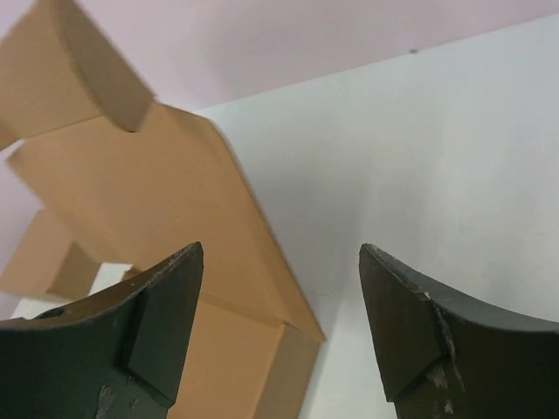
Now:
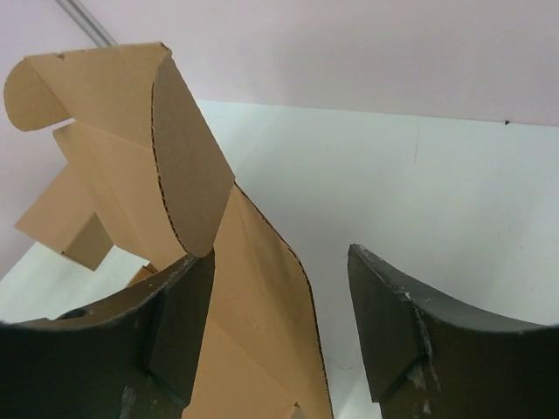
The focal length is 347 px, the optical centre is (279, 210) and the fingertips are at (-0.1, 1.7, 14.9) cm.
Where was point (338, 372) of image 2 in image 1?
[322, 299]
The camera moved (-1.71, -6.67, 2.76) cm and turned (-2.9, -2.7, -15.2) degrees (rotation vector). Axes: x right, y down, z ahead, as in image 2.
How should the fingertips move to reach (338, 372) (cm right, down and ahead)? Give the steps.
In image 1: (322, 299)
Lens distortion: small
Without the rotation = (322, 299) rotated by (2.9, 2.7, 15.2) degrees = (315, 291)
Parallax in y = 291 − 372 = -81 px
Pixels from centre = 291 − 210 = 81 px
Depth = (focal length × move down − pixels from centre × move ahead) ÷ parallax = (347 × (-6.67) − 81 × 2.76) ÷ (-81) = (-2314.49 − 223.56) ÷ (-81) = -2538.05 ÷ (-81) = 31.3 cm
Right of the camera ≈ 5.4 cm
Down from the camera ≈ 14.7 cm
From the fingertips = (right, down, depth) − fingertips = (5.4, 14.7, 31.3) − (-0.1, 1.7, 14.9) = (5.5, 13.0, 16.4) cm
If I closed now, would that point be between the fingertips? no
